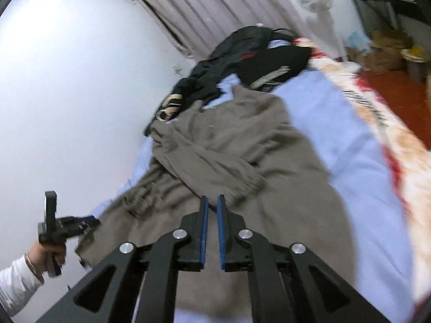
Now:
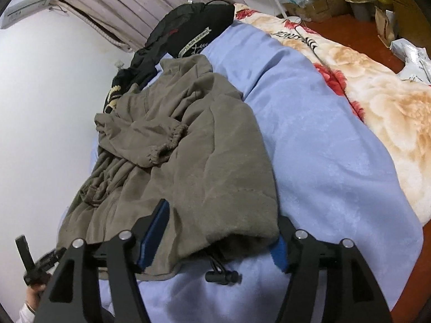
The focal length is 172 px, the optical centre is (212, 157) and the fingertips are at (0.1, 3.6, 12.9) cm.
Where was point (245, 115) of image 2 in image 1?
[336, 202]
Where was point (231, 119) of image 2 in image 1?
[321, 199]
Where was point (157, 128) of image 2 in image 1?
[233, 170]
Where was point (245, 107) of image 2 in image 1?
[336, 194]
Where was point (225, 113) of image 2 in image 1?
[315, 189]
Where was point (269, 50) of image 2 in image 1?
[351, 125]
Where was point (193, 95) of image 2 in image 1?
[272, 144]
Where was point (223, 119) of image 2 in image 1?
[312, 195]
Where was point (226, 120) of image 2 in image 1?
[316, 198]
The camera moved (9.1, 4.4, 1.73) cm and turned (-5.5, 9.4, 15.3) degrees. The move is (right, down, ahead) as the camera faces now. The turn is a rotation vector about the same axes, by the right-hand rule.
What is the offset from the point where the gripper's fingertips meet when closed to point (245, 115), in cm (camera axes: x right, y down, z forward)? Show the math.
In image 1: (336, 202)
Lens distortion: too large to triangulate
Depth ≈ 16.0 cm
Right of the camera ≈ 3.2 cm
Down from the camera ≈ -4.1 cm
Offset = (right, down, depth) − fingertips = (3.2, -4.1, 16.0) − (0.1, 3.6, 12.9) = (3.1, -7.7, 3.1) cm
Between the fingers? no
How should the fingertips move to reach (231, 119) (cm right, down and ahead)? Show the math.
In image 1: (321, 199)
Lens distortion: too large to triangulate
Depth ≈ 16.2 cm
Right of the camera = (x − centre x) × depth ÷ focal length = (231 − 212) × 16.2 ÷ 172 = 1.8 cm
Down from the camera = (y − centre y) × depth ÷ focal length = (119 − 157) × 16.2 ÷ 172 = -3.6 cm
Offset = (right, down, depth) − fingertips = (1.8, -3.6, 16.2) − (0.1, 3.6, 12.9) = (1.7, -7.2, 3.3) cm
Between the fingers? no
